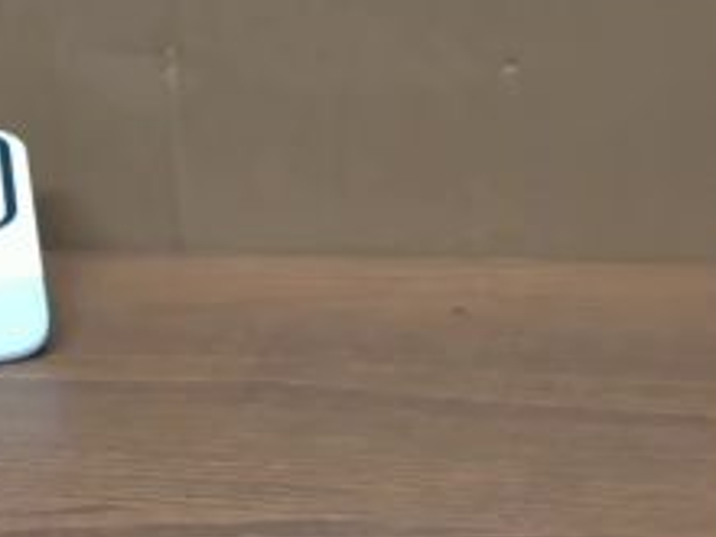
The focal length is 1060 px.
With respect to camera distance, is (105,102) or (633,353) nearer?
(633,353)

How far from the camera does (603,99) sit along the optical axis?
59.4 centimetres

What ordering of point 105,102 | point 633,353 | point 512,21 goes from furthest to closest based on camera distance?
1. point 105,102
2. point 512,21
3. point 633,353

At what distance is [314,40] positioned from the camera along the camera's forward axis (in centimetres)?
59.8

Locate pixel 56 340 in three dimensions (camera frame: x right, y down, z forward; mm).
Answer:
(-160, 38, 548)

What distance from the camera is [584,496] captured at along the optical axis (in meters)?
0.424

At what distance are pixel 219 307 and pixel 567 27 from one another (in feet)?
0.796

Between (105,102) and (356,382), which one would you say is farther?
(105,102)

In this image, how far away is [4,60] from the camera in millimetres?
620

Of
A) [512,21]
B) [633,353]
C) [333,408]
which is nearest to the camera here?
[333,408]

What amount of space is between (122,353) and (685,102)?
0.332 m

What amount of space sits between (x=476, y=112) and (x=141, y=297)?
0.711 feet

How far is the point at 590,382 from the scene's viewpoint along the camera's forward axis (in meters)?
0.504

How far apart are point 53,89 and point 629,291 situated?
13.95 inches

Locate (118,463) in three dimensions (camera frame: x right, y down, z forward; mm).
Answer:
(-102, 83, 444)

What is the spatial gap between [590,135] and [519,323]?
12.2cm

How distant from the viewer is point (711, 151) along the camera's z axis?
60.0 centimetres

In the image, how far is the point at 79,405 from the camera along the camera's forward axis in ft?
1.605

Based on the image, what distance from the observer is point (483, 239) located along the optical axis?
2.081ft

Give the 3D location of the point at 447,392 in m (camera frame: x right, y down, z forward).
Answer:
(0.041, 0.058, 0.496)

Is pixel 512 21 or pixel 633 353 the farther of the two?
pixel 512 21

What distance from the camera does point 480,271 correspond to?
61.9 centimetres

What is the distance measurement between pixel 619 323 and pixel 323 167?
0.192m
